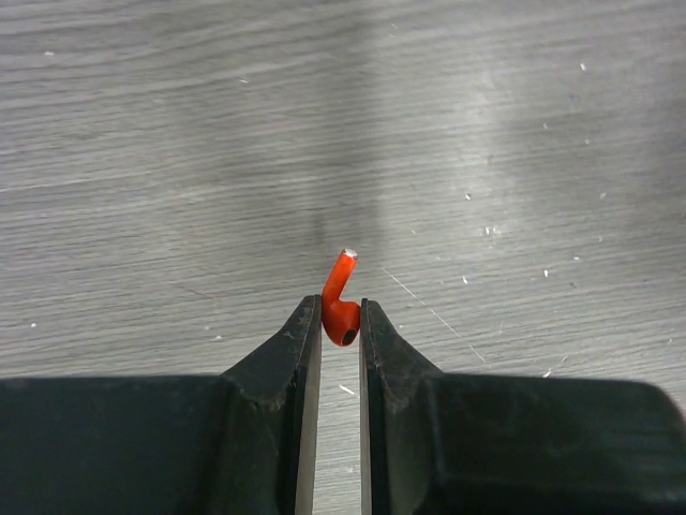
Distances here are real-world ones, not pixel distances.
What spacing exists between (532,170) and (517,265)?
1.55 inches

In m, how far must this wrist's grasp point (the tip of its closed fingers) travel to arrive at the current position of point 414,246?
0.040

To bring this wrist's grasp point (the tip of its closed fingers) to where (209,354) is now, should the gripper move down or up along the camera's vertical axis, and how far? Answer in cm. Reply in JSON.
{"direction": "down", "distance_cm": 2.3}

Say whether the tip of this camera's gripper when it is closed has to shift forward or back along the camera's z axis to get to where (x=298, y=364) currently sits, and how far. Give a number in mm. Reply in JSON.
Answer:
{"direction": "back", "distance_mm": 63}

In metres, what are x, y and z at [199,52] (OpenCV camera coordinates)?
(-0.044, -0.064, 0.129)

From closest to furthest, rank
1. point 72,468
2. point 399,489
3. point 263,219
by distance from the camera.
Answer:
point 72,468, point 399,489, point 263,219

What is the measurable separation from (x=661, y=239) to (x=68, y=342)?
0.812ft

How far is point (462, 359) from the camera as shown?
0.190 metres

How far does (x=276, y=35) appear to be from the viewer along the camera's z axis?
129mm

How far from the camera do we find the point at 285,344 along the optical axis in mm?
99

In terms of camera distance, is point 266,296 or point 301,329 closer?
point 301,329

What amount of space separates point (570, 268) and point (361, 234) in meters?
0.090

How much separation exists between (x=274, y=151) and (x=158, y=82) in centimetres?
4.2

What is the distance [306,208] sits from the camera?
0.154m

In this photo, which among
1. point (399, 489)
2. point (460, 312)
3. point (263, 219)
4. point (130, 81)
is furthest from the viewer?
point (460, 312)

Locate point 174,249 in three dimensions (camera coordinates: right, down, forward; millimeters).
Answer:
(-63, -4, 156)

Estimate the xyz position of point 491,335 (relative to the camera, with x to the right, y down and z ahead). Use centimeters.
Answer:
(6.6, 3.4, 18.6)

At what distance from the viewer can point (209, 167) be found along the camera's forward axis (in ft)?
0.473

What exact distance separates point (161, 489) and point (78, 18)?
14.3cm

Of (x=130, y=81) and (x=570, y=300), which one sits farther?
(x=570, y=300)

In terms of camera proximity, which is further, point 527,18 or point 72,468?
point 527,18

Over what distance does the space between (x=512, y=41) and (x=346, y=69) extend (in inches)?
2.15

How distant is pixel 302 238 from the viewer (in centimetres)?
15.9

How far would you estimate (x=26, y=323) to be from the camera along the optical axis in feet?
0.540

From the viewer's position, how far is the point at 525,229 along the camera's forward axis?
0.164 m

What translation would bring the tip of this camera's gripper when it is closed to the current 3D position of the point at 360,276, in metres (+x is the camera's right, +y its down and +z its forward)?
(0.009, -0.010, 0.018)

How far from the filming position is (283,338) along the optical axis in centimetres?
10.3
